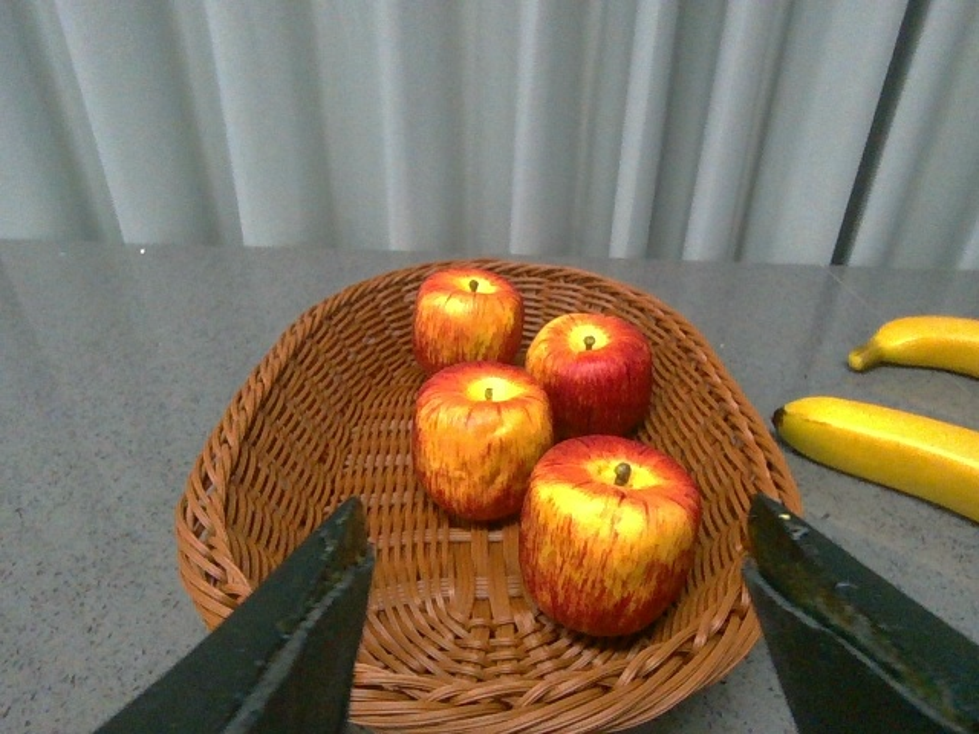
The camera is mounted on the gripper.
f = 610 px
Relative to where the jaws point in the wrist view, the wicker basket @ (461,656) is 14 cm down.
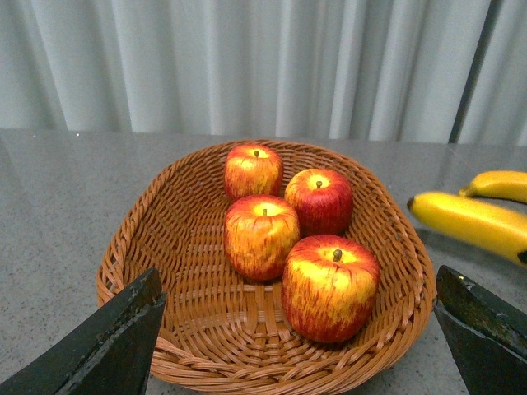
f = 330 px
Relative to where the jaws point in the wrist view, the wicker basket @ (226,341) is 14 cm down.
